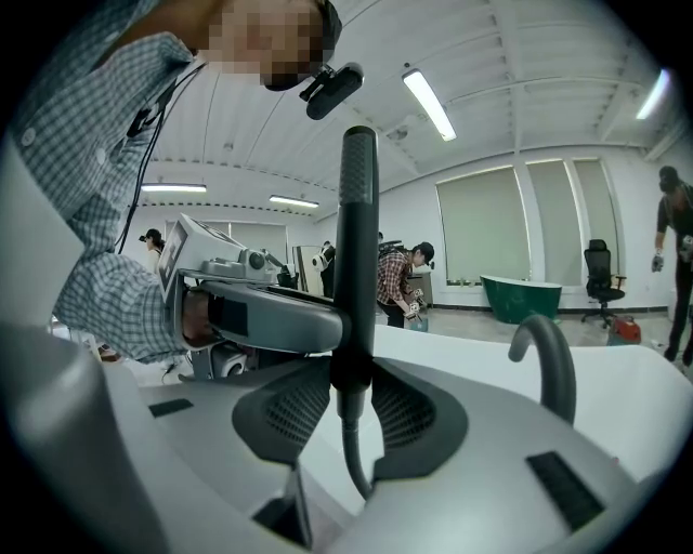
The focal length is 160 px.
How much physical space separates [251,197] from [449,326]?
17.567 feet

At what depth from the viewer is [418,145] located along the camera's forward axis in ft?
7.953

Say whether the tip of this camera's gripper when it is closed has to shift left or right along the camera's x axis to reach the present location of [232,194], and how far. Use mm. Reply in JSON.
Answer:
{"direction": "left", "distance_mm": 2963}

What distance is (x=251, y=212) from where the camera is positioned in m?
4.487

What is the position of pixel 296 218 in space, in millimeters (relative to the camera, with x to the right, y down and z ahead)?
(-1814, -1951, 5319)

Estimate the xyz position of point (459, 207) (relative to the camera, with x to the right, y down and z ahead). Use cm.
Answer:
(229.8, -139.7, 286.4)

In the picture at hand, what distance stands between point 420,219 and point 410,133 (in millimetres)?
1816

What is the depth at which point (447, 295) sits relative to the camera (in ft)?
10.497

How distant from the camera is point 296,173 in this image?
3.149 meters

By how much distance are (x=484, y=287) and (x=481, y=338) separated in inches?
36.54

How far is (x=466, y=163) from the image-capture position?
2.561m

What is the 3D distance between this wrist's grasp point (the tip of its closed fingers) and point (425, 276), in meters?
3.521

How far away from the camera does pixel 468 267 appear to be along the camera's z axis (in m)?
2.911

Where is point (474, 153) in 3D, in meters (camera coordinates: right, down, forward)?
(2.457, -2.371, 2.258)

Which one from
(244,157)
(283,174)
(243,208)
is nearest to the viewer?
(244,157)

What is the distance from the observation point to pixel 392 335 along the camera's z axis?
36.33 inches

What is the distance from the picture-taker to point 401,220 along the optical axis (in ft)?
12.351

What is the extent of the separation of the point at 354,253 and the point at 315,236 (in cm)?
593.3

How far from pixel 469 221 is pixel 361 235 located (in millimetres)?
3765

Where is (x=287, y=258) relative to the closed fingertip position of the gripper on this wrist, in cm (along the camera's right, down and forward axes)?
(-203.2, -60.0, 511.6)

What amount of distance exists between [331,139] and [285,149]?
83.3 centimetres

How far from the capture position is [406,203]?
11.838 ft

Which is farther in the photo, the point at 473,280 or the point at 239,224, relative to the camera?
the point at 239,224

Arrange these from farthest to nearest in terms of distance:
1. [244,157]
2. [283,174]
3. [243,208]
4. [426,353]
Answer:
[243,208], [283,174], [244,157], [426,353]

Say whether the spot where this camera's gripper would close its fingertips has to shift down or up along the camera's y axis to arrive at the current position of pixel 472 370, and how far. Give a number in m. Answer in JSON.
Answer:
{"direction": "down", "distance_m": 0.365}

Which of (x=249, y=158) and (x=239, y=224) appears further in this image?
(x=239, y=224)

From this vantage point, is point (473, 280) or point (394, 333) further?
point (473, 280)
